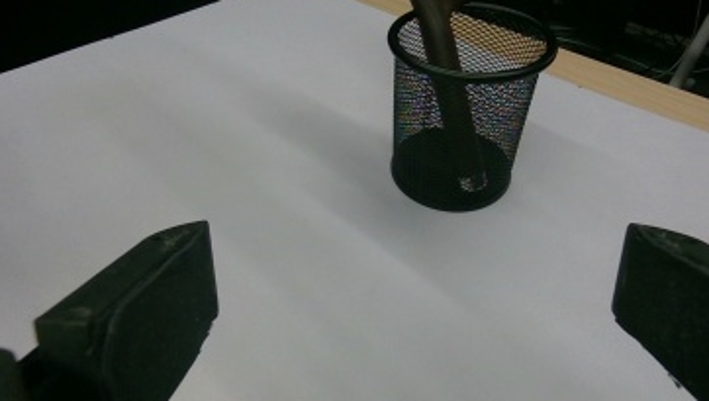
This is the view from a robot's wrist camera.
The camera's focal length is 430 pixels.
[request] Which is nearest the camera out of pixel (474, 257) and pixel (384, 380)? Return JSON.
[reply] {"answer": "pixel (384, 380)"}
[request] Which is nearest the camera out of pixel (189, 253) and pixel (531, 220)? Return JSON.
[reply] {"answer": "pixel (189, 253)"}
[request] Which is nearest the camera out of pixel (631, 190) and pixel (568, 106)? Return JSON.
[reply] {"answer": "pixel (631, 190)"}
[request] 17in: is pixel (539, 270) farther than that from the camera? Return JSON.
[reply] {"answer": false}
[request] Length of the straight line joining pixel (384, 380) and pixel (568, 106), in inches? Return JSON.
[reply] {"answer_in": 10.9}
